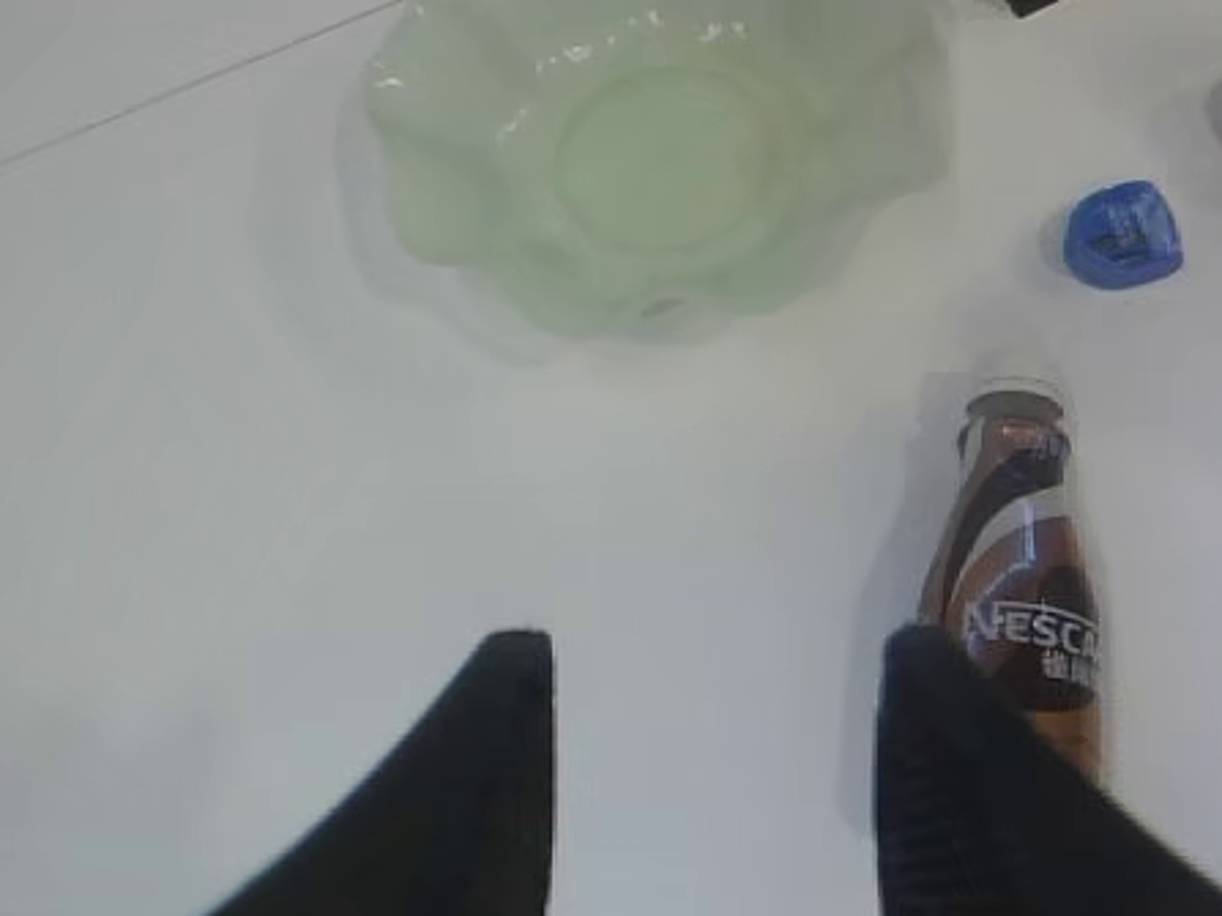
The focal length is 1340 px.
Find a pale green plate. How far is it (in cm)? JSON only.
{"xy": [652, 80], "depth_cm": 57.7}
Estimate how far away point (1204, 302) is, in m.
0.504
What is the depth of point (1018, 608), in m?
0.411
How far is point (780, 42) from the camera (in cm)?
56.5
